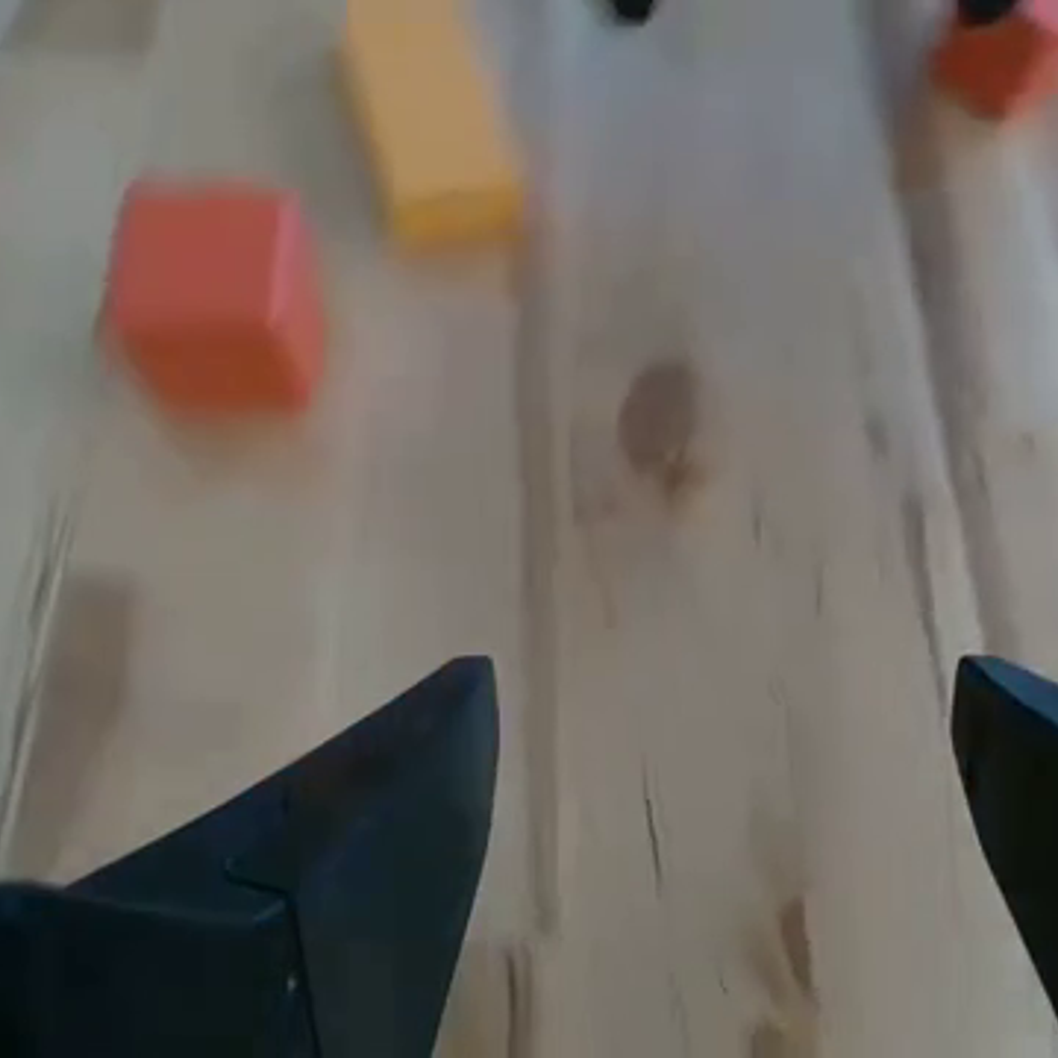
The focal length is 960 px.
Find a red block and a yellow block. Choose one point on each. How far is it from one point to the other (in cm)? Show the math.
Red block: at (213, 292), depth ≈ 16.3 cm
Yellow block: at (430, 121), depth ≈ 20.7 cm
Offset across the image ≈ 5.5 cm
Depth offset = 20.7 - 16.3 = 4.4 cm
Total distance = sqrt(offset across the image^2 + depth offset^2) = sqrt(5.5^2 + 4.4^2) = 7.0 cm
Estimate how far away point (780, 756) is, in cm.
18.1
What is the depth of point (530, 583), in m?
0.18
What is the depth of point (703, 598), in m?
0.19
